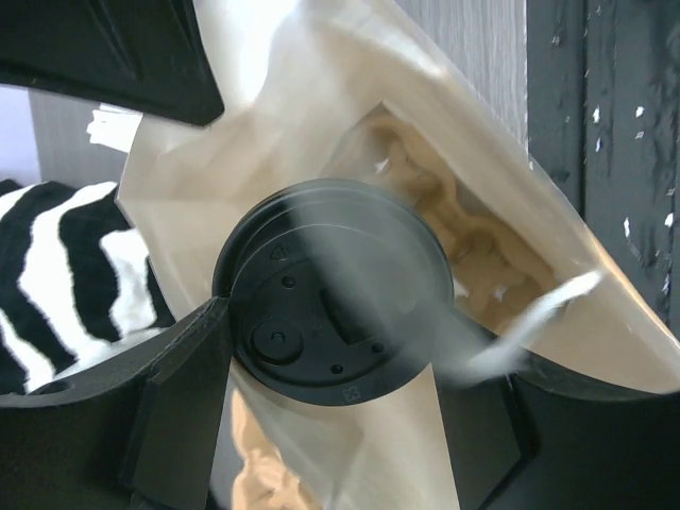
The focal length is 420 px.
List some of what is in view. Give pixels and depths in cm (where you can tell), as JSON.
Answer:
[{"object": "brown paper bag", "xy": [266, 128]}, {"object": "takeout coffee", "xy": [329, 291], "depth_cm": 13.9}]

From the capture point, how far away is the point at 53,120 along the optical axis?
61.8 cm

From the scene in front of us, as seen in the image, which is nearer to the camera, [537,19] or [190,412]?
[190,412]

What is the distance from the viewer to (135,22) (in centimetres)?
11.8

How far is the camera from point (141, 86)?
0.425 feet

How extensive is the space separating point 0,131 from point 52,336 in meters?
0.378

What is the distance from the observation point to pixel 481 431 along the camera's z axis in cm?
9.2

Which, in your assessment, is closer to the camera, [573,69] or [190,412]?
[190,412]

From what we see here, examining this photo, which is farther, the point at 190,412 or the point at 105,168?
the point at 105,168

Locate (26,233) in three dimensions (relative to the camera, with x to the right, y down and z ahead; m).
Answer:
(-0.337, -0.026, 0.441)

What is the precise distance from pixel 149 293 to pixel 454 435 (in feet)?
1.464

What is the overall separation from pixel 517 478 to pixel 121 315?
1.539ft

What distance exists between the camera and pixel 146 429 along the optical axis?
7.6cm

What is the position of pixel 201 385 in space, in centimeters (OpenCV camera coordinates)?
(-3.6, 3.3, 10.7)

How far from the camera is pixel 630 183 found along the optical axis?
1.070ft

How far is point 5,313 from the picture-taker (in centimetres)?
43.7

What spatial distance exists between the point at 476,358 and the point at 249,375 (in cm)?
9.2

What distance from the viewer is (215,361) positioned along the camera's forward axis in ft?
0.389
